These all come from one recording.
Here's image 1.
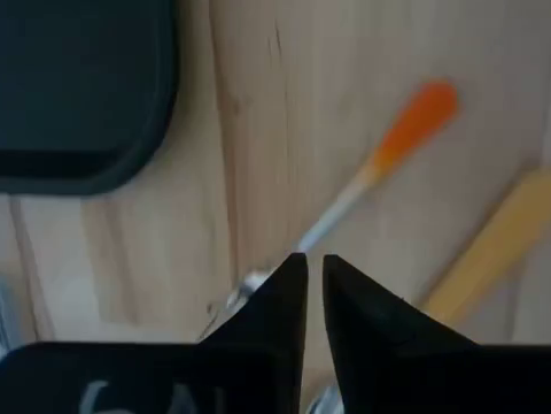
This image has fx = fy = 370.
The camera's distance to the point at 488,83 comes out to 143 millimetres.
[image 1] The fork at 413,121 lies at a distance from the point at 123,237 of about 167 millimetres.
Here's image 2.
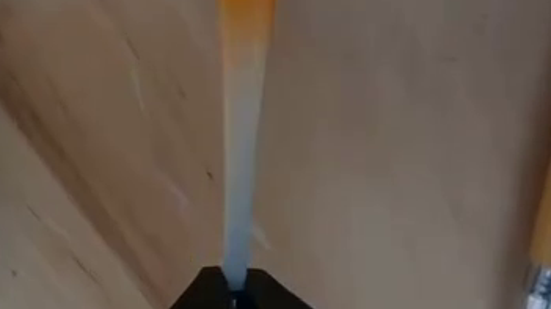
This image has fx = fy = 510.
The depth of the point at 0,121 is 111 millimetres.
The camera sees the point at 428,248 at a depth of 132 millimetres.
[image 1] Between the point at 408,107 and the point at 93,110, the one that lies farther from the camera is the point at 93,110.
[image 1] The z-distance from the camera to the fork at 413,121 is 154 millimetres.
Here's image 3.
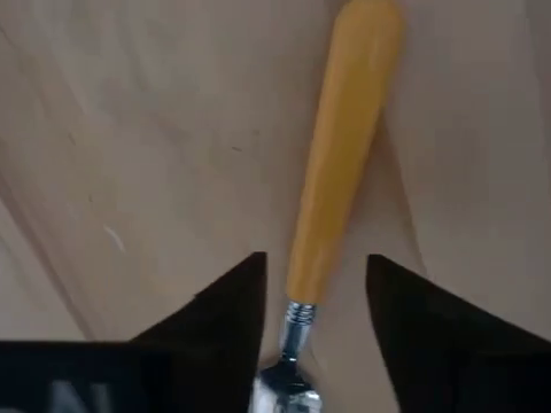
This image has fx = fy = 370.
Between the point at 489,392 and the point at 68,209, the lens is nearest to the point at 489,392.
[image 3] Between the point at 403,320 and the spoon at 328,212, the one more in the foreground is the point at 403,320.
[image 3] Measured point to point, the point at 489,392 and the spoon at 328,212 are 73 millimetres apart.
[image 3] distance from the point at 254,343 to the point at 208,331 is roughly 26 millimetres
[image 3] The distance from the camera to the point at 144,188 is 133 millimetres.
